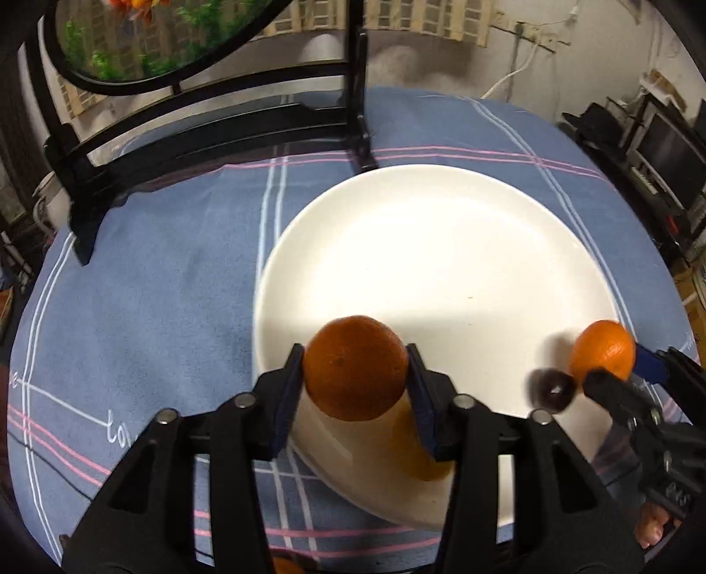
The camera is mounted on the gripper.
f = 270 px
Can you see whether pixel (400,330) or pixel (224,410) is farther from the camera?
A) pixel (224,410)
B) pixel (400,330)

B) pixel (400,330)

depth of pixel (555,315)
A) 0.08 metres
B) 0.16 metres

B) 0.16 metres

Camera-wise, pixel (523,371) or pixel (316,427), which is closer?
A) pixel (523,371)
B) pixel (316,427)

B) pixel (316,427)

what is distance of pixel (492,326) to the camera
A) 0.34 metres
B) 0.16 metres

B) 0.16 metres

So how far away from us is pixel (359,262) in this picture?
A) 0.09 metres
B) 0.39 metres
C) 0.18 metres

C) 0.18 metres

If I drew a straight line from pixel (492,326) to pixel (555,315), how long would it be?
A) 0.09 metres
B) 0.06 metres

B) 0.06 metres

